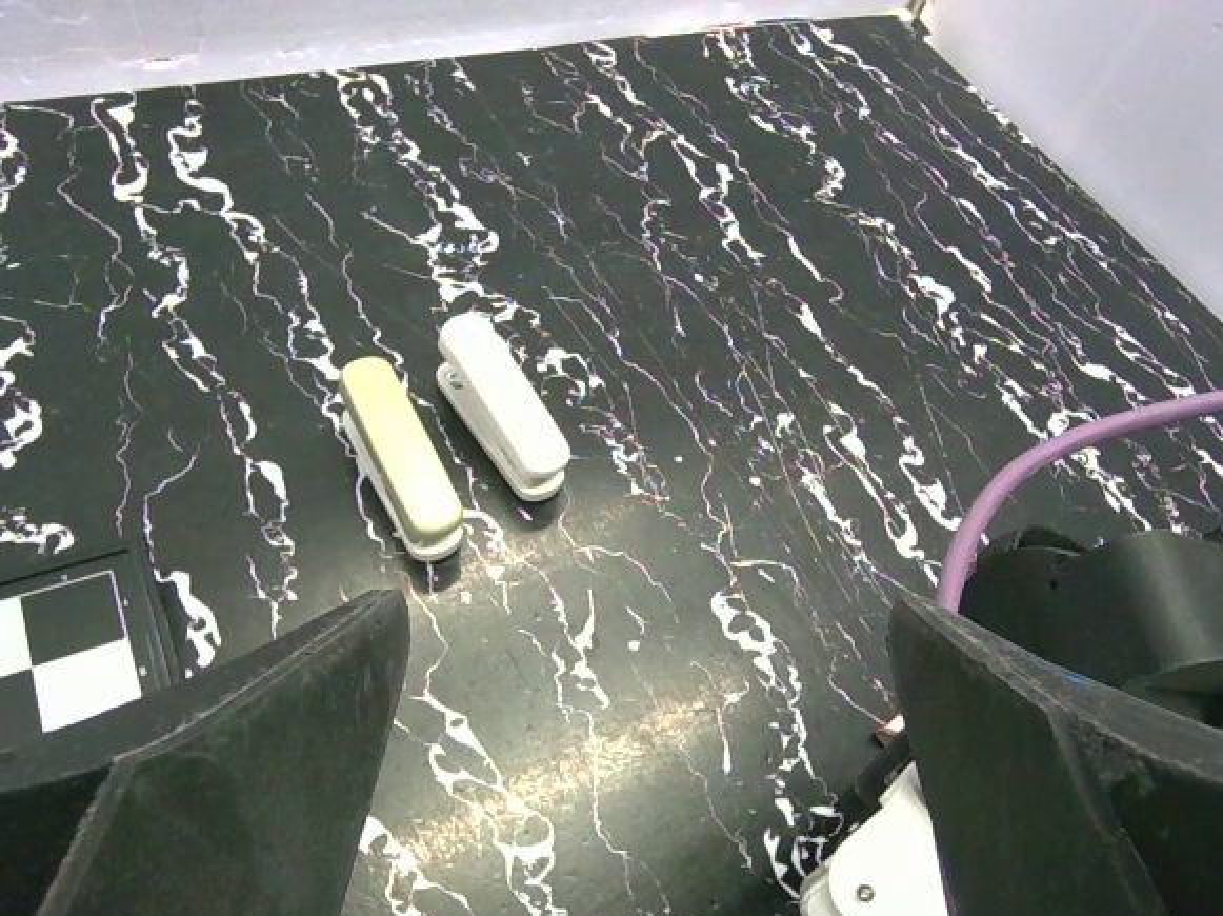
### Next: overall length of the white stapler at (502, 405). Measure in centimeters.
11.0 centimeters.

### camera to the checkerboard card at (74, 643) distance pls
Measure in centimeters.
35.1 centimeters.

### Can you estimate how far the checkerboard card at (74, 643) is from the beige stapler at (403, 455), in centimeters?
16.1 centimeters.

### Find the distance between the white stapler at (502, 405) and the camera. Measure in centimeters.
44.0 centimeters.

